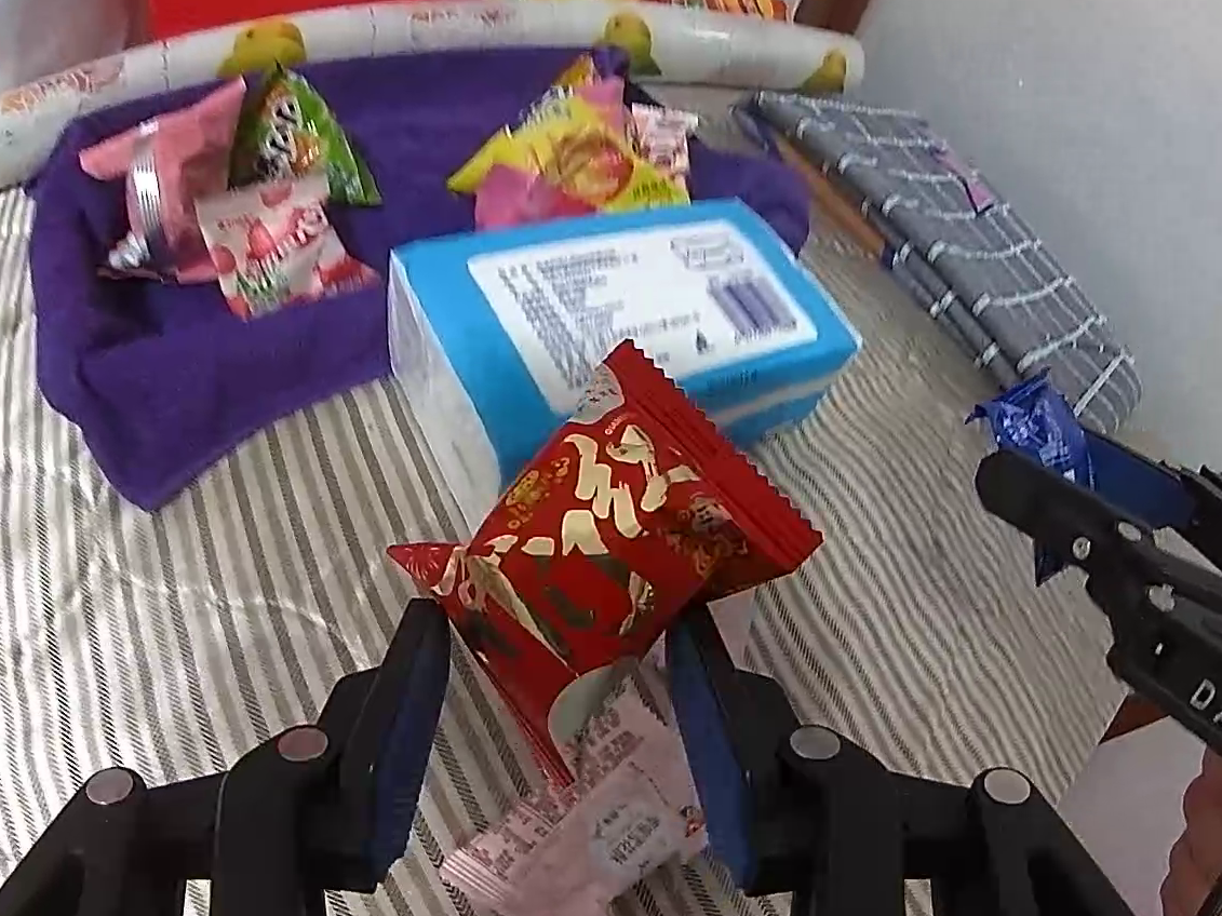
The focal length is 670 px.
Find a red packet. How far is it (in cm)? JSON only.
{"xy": [635, 515], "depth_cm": 10.9}
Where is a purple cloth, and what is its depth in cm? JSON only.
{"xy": [162, 378], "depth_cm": 19.1}
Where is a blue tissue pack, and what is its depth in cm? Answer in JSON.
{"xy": [504, 325], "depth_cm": 19.5}
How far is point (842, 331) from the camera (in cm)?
23.8
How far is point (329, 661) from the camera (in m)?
0.18
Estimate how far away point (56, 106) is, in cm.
24.7
